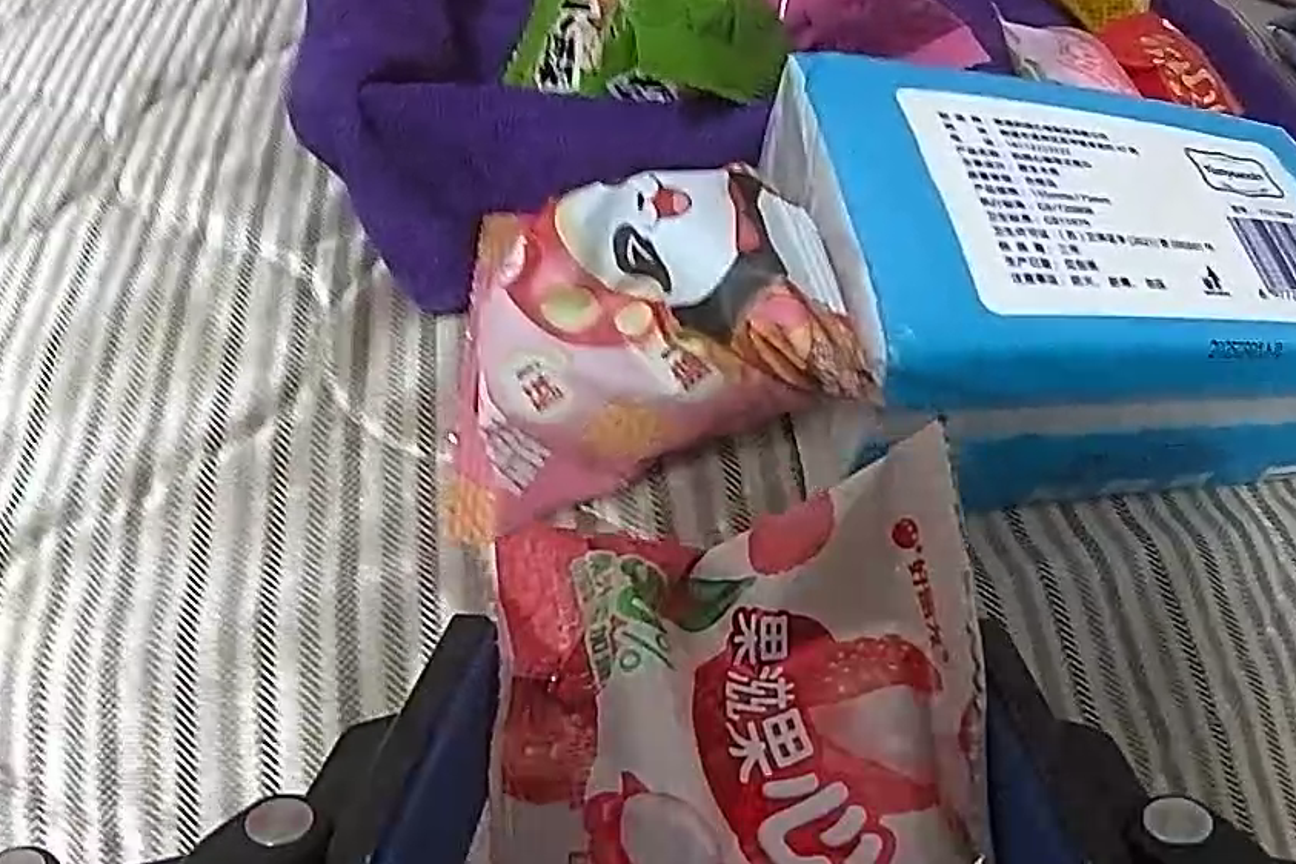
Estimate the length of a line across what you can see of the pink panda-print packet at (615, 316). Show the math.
Physical span ≈ 5.1 cm
Edge pixels: (571, 194), (666, 455)
Apparent span = √((666 - 571)² + (455 - 194)²) = 278 px
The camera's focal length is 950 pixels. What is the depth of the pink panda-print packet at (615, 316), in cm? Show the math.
Distance from the camera = focal length · physical span / apparent span = 950 · 5.1 / 278 = 17.4 cm
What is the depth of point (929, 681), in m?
0.107
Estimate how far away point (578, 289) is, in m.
0.168
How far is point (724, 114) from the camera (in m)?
0.214
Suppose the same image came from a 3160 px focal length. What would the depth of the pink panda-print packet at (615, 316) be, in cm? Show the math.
Distance from the camera = focal length · physical span / apparent span = 3160 · 5.1 / 278 = 58.0 cm
